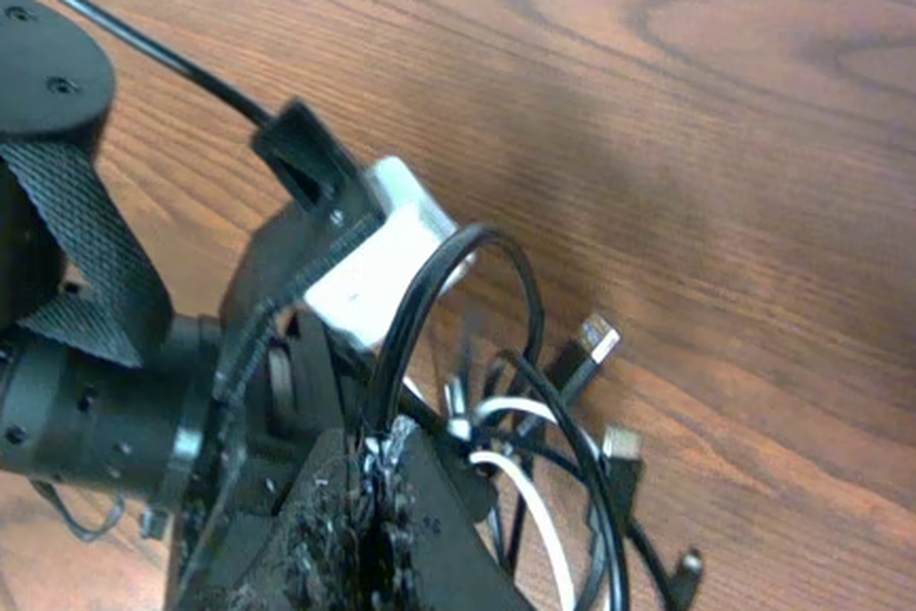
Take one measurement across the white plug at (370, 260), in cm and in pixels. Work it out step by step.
Actual size ~ 4.7 cm
Opposite edges: (328, 324), (420, 187)
Apparent size = sqrt((420 - 328)**2 + (324 - 187)**2) = 165 px
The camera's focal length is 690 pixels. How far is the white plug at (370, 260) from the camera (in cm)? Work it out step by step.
Depth = focal length * actual size / apparent size = 690 * 4.7 / 165 = 19.7 cm
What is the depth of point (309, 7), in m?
0.505
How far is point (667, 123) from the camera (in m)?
0.397
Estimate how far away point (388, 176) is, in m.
0.179
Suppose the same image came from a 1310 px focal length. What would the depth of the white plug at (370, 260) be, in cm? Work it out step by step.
Depth = focal length * actual size / apparent size = 1310 * 4.7 / 165 = 37.3 cm
